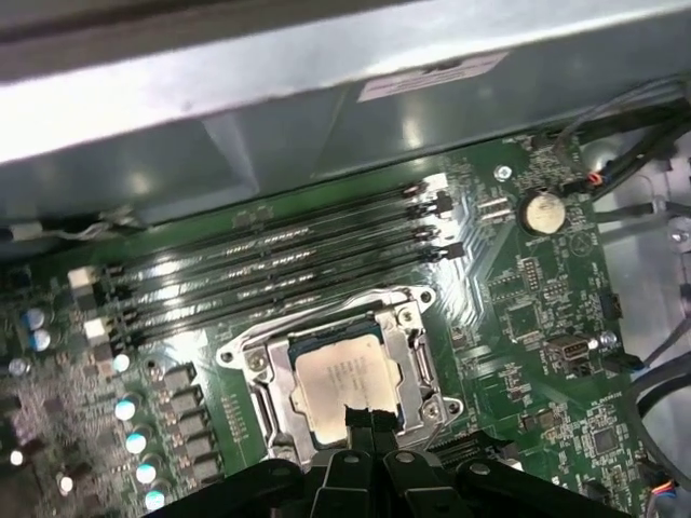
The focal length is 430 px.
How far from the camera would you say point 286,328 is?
193 millimetres

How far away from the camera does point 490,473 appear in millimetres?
105

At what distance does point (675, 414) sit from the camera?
0.24 metres

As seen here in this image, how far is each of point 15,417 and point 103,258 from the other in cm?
7.7

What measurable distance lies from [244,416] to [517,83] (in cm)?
17.0

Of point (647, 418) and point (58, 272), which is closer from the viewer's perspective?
point (58, 272)

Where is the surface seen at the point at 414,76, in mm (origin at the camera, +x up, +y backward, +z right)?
(38, -85, 14)

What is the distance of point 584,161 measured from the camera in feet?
0.75

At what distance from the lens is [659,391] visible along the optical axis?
0.23 meters

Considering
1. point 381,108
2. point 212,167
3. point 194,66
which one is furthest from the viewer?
point 212,167

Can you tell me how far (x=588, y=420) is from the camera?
0.724 ft

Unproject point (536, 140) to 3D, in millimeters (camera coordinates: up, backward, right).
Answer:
(61, -209, 94)

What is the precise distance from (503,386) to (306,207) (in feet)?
0.43

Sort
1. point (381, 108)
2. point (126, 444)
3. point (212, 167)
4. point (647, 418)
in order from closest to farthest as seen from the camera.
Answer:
point (381, 108), point (212, 167), point (126, 444), point (647, 418)

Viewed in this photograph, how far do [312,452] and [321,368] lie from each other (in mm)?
39

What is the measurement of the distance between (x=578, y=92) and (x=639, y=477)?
20.5cm

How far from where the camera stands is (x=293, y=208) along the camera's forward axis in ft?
0.63

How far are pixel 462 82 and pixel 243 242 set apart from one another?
12.0 cm

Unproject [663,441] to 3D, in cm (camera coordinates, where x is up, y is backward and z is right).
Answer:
(-10.2, -24.4, 18.4)

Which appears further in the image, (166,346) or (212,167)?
(166,346)

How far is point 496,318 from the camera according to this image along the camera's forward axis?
0.21m

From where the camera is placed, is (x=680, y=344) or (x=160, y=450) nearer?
(x=160, y=450)

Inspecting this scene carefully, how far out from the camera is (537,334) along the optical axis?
0.702 ft
